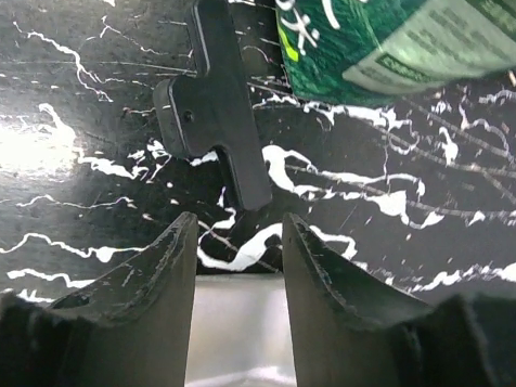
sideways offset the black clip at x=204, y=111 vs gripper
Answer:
1.6cm left
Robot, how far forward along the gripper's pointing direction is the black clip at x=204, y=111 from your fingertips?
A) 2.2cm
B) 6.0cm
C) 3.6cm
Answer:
B
